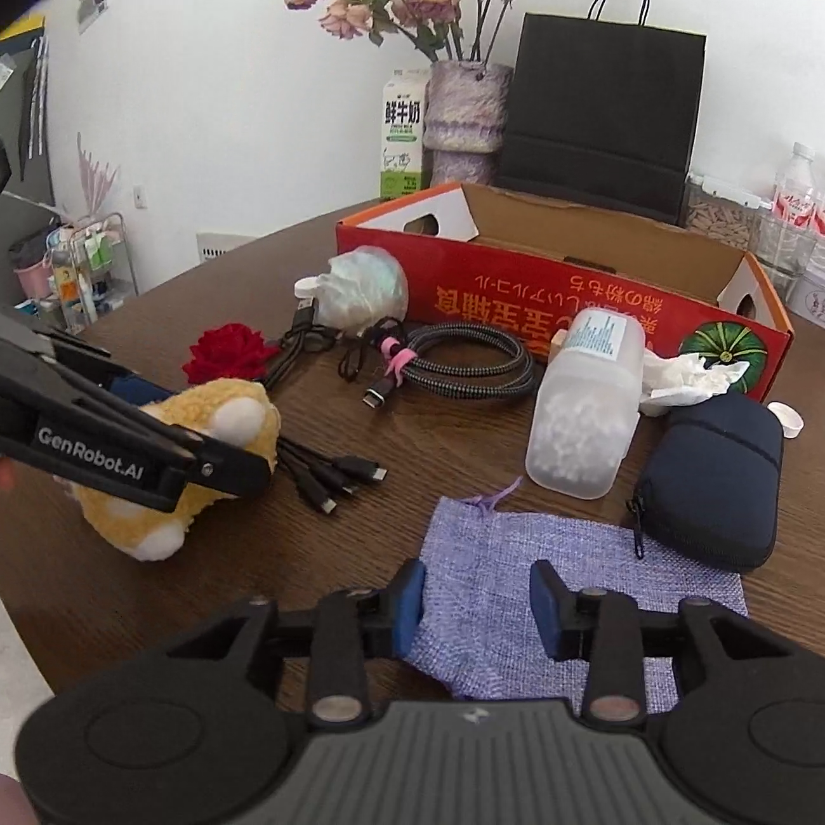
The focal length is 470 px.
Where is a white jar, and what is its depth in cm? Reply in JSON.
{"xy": [588, 396], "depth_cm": 19.3}
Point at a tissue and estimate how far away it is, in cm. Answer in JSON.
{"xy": [673, 382], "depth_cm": 23.5}
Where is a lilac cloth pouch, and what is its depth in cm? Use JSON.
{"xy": [478, 643], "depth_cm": 16.3}
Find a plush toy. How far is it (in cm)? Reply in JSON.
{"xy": [231, 410], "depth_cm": 17.3}
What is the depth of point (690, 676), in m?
0.071
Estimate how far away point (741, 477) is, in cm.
20.0
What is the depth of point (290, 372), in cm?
28.9
